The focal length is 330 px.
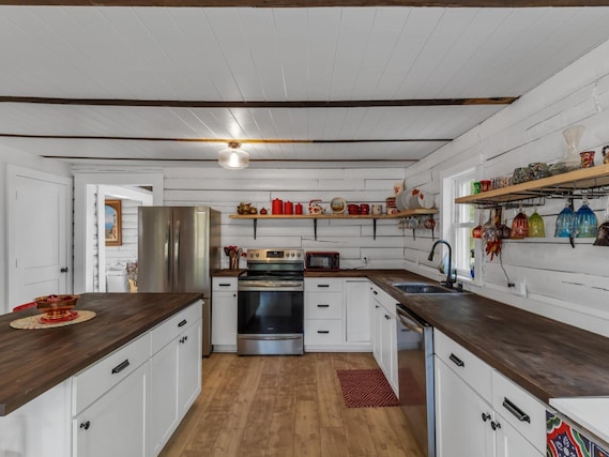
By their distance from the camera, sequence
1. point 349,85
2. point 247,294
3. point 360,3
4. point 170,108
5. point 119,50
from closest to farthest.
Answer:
point 360,3
point 119,50
point 349,85
point 170,108
point 247,294

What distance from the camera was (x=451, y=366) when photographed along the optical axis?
5.49ft

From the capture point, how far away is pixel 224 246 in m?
4.39

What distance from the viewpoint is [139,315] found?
195cm

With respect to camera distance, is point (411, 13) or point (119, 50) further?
point (119, 50)

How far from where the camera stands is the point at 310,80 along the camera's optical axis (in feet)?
6.23

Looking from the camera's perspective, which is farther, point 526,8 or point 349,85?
point 349,85

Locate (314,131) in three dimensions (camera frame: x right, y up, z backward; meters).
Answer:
(0.08, 0.84, -2.80)

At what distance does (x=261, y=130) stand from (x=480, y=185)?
1.77m

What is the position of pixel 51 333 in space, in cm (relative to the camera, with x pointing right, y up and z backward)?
(-123, -51, -159)

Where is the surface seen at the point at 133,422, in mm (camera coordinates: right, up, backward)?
(-847, -958, -1618)

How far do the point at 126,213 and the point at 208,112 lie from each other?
4845 millimetres

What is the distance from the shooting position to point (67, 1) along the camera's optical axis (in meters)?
1.23

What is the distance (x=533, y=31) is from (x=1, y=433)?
8.72 ft

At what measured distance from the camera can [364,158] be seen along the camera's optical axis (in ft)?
12.6

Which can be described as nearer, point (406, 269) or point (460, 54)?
point (460, 54)

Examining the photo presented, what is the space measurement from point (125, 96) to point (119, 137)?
1.05 meters

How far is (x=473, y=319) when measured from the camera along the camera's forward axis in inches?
71.1

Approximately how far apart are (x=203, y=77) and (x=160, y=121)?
906mm

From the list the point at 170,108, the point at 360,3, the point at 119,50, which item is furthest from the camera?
the point at 170,108

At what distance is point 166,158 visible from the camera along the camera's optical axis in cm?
389

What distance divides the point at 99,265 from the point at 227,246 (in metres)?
2.03

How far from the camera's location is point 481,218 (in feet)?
8.09
